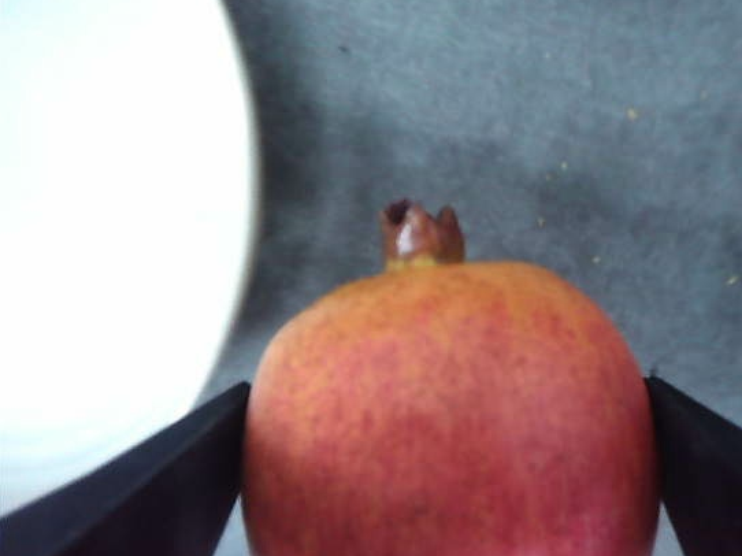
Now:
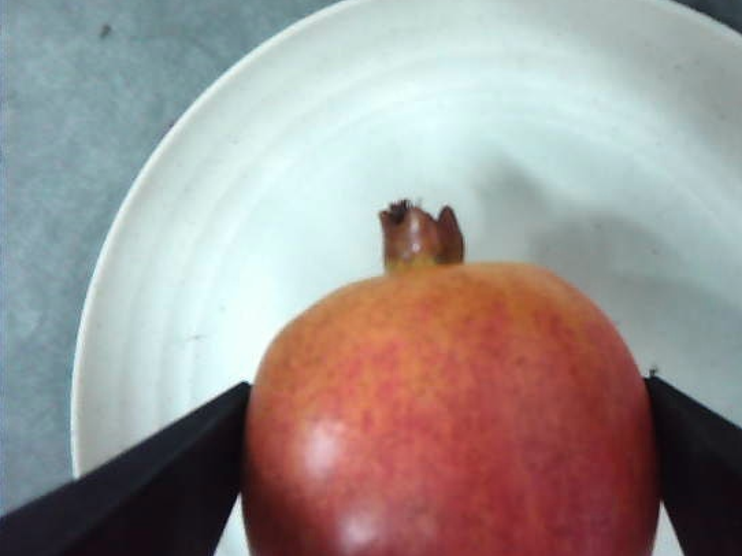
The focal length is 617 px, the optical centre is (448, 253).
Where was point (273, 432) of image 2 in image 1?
moved
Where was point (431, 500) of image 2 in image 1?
moved
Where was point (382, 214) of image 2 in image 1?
moved
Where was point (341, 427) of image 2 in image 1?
moved
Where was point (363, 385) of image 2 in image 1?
moved
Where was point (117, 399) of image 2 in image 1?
out of view
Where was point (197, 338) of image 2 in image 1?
out of view
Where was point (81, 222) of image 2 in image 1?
out of view
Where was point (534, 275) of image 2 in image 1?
moved
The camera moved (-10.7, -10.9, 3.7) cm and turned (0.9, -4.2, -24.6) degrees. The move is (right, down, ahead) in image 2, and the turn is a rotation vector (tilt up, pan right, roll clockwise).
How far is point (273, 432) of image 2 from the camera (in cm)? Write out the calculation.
Same point in image 1: it moved, so can't triangulate
Depth by eye ≈ 9.2 cm
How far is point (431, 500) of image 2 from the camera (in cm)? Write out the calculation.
Same point in image 1: it moved, so can't triangulate
Depth by eye ≈ 8.0 cm
